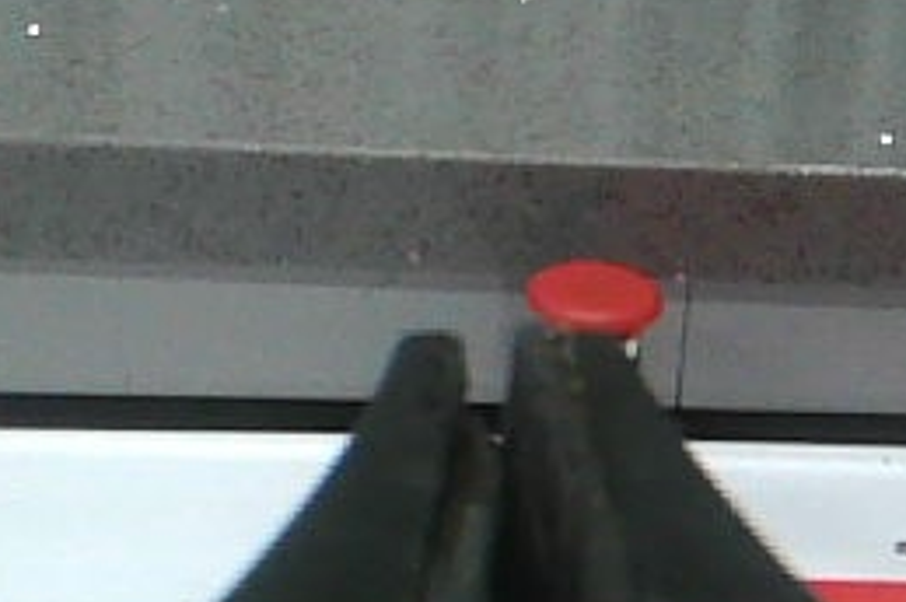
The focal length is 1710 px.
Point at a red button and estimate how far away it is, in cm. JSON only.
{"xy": [596, 299], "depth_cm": 48.3}
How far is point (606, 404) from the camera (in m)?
0.107
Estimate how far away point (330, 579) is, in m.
0.086
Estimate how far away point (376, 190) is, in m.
0.529
